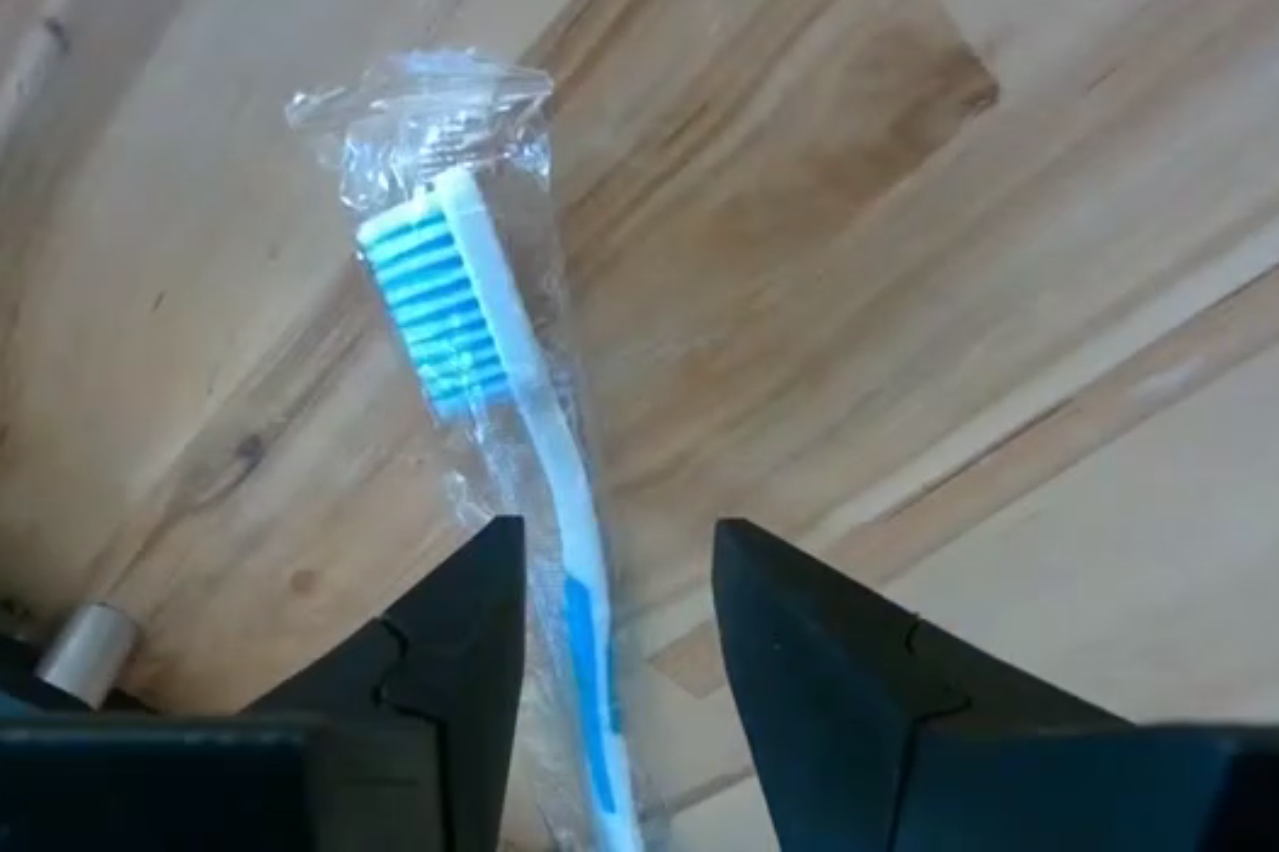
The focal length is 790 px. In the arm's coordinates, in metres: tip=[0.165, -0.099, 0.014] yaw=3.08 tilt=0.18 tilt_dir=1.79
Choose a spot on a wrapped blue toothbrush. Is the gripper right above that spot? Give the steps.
Wrapped blue toothbrush: pixel (484, 394)
Where the gripper would land: (601, 507)
Offset right in the image ≈ -0.017 m
Offset up in the image ≈ 0.020 m
Image right, in the arm's axes = (cos(yaw), sin(yaw)) = (cos(3.08), sin(3.08)) = (-0.998, 0.062)
Image up, in the arm's axes = (-sin(yaw), cos(yaw)) = (-0.062, -0.998)
Move = offset right × image right + offset up × image up = -0.017 × (-0.998, 0.062) + 0.020 × (-0.062, -0.998) = (0.016, -0.021) m
New position = tip + move = (0.165, -0.099) + (0.016, -0.021) = (0.181, -0.120) m
Distance to move = √(0.016² + (-0.021)²) = 0.026 m
Lined up (within 0.02 m)? 0.026 ≥ 0.02, so no
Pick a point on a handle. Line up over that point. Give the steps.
Handle: pixel (583, 646)
Where the gripper would land: (601, 507)
Offset right in the image ≈ -0.002 m
Offset up in the image ≈ -0.030 m
Image right, in the arm's axes = (cos(yaw), sin(yaw)) = (cos(3.08), sin(3.08)) = (-0.998, 0.062)
Image up, in the arm's axes = (-sin(yaw), cos(yaw)) = (-0.062, -0.998)
Move = offset right × image right + offset up × image up = -0.002 × (-0.998, 0.062) + (-0.030) × (-0.062, -0.998) = (0.004, 0.030) m
New position = tip + move = (0.165, -0.099) + (0.004, 0.030) = (0.169, -0.069) m
Distance to move = √(0.004² + 0.030²) = 0.030 m
Already lined up (within 0.02 m)? 0.030 ≥ 0.02, so no
